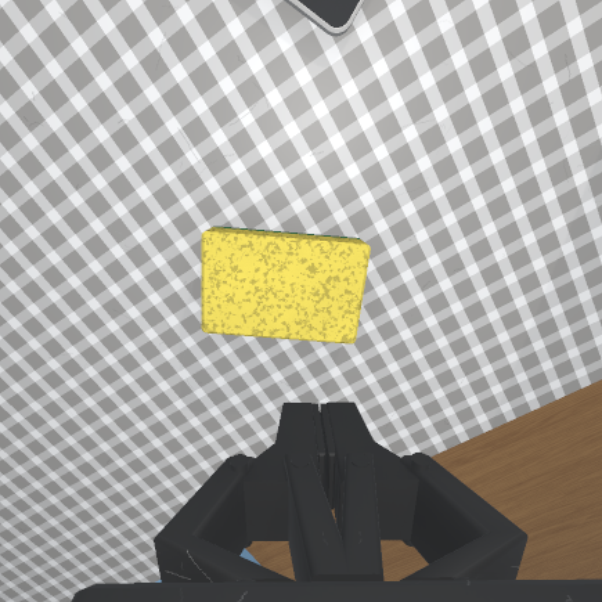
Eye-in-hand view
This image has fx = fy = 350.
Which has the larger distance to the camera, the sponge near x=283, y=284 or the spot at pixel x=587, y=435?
The spot at pixel x=587, y=435
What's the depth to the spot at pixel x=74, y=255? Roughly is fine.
251 millimeters
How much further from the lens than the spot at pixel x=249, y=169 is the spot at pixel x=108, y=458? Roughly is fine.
72 millimeters
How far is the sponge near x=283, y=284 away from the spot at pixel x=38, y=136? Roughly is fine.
189 millimeters
